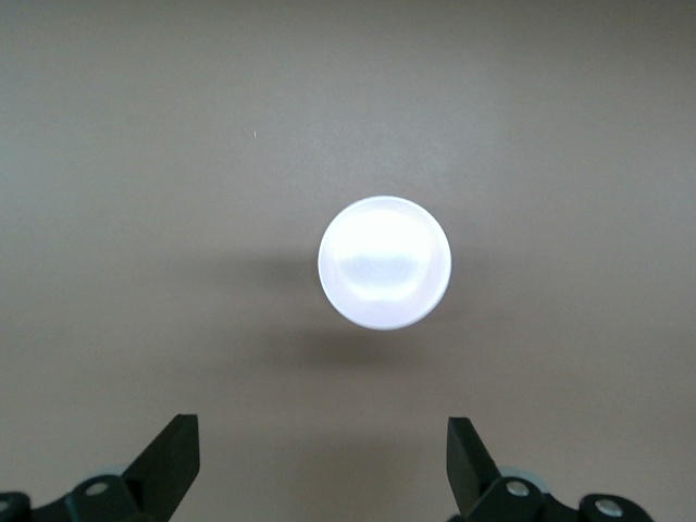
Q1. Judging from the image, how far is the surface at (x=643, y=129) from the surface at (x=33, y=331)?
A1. Approximately 645 mm.

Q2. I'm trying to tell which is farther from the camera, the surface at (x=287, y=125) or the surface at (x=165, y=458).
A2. The surface at (x=287, y=125) is further.

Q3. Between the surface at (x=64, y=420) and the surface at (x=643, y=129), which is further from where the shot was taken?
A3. The surface at (x=64, y=420) is further away.

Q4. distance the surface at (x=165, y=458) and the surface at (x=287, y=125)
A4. It's about 339 mm.

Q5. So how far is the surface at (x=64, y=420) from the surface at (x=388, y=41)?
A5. Around 518 mm, point to point.

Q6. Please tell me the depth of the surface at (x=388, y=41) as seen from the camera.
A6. Maybe 388 mm.

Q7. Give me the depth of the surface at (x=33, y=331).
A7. 442 mm from the camera.

